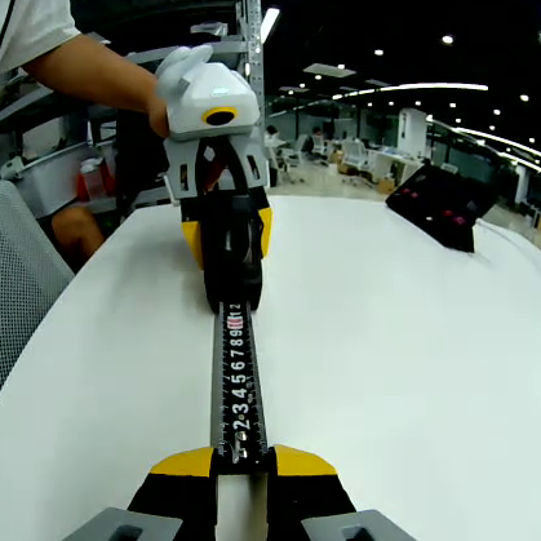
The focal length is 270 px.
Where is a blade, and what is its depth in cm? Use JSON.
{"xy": [238, 431], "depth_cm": 12.3}
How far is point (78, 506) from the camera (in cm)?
9.6
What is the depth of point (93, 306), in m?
0.24
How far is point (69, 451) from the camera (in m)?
0.12
